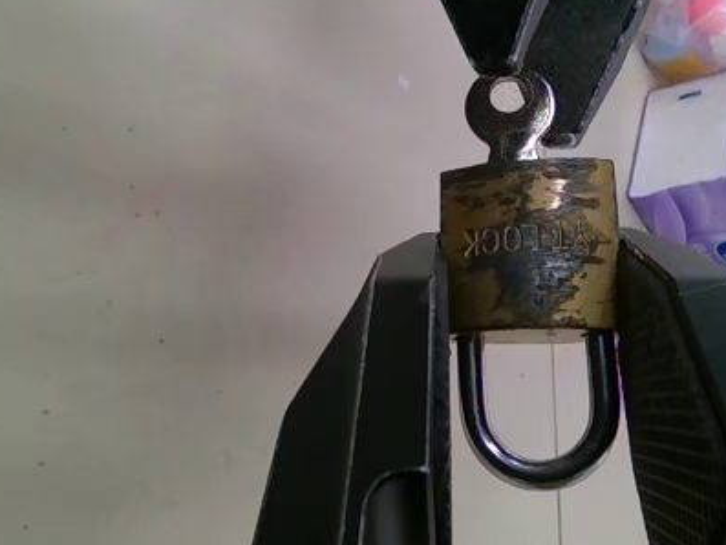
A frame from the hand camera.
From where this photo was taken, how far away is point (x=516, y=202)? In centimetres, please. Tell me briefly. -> Its depth is about 8.9 centimetres.
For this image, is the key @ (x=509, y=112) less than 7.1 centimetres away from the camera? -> no
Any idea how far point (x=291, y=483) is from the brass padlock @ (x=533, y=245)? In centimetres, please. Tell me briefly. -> Just about 4.2 centimetres.
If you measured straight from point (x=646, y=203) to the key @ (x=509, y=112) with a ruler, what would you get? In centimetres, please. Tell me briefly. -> Roughly 29.2 centimetres.
